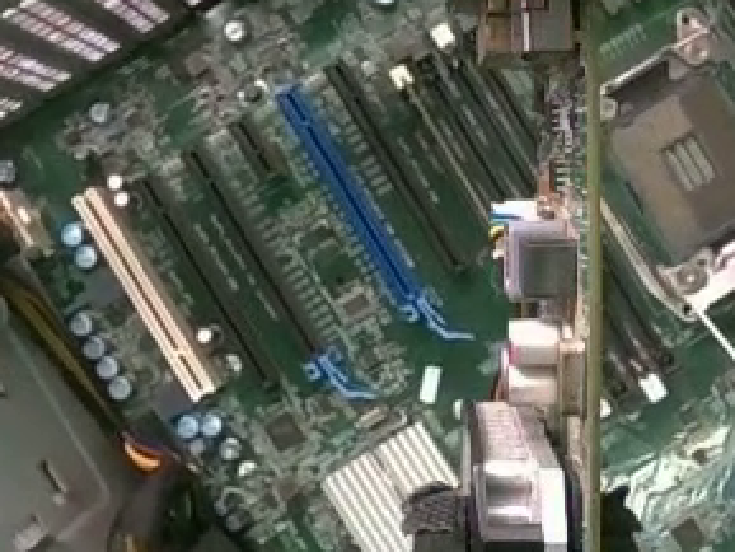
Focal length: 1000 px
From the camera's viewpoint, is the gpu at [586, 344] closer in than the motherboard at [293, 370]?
yes
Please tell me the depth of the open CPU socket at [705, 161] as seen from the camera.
36.7 cm from the camera.
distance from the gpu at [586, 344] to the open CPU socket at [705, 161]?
Straight line: 25.9 cm.
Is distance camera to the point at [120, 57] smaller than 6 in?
no
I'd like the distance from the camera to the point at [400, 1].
Close to 37.3 cm.
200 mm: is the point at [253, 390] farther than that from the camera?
yes
